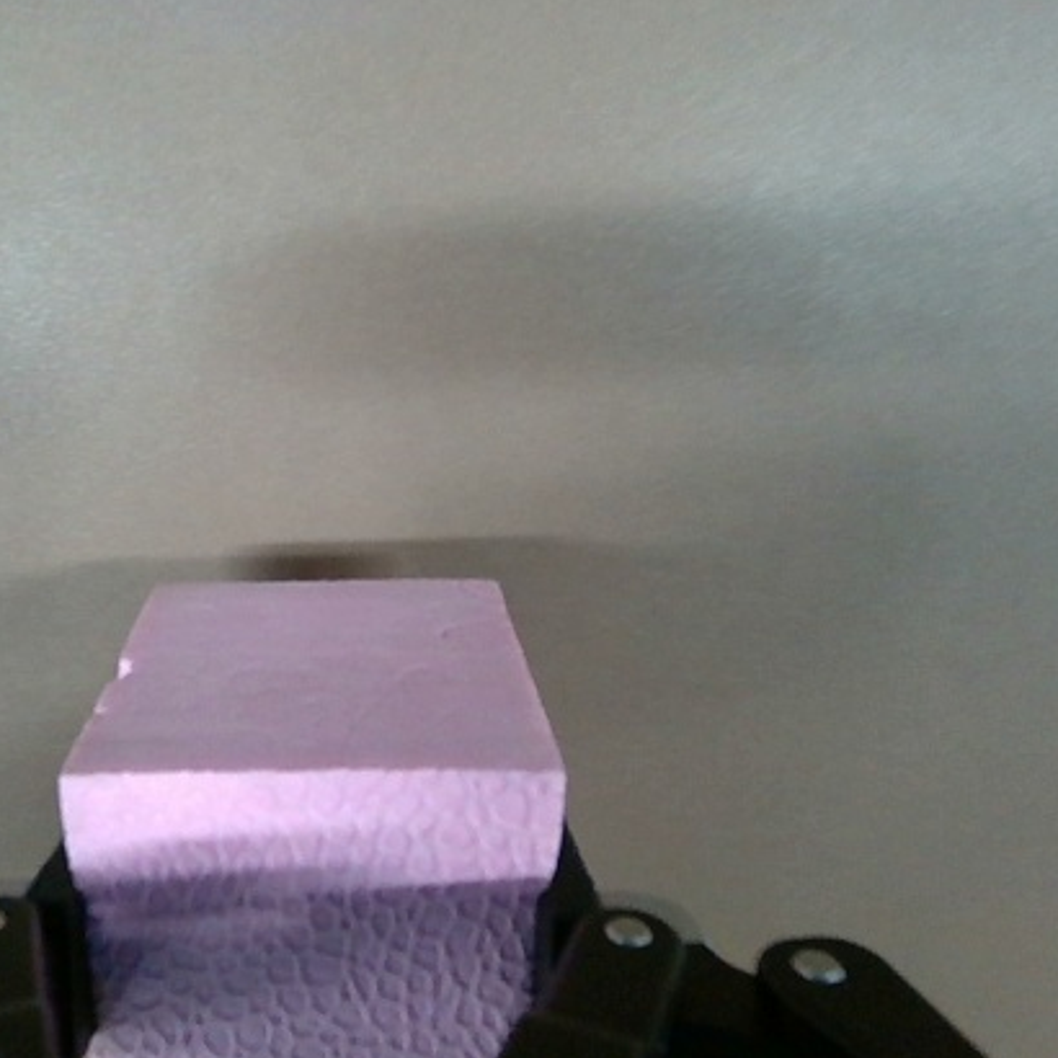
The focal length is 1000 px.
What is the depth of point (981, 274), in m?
0.205
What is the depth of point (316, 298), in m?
0.199
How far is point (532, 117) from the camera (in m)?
0.194
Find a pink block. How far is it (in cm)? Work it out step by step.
Pixel: (316, 772)
Endpoints: (65, 837), (558, 837)
Apparent size = 558 - 65 = 493 px
Actual size ≈ 6.0 cm
Distance = focal length × actual size / apparent size = 1000 × 6.0 / 493 = 12.2 cm
